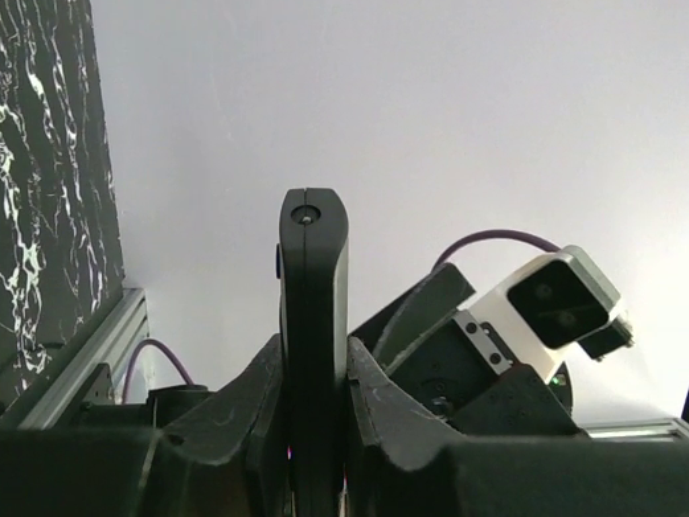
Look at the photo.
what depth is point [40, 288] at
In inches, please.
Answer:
16.7 in
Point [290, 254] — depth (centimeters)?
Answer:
8.9 cm
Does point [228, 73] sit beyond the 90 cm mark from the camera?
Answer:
Nope
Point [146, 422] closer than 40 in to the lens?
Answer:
Yep
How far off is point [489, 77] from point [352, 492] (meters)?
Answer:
0.726 m
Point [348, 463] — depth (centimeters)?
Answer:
10.4 cm
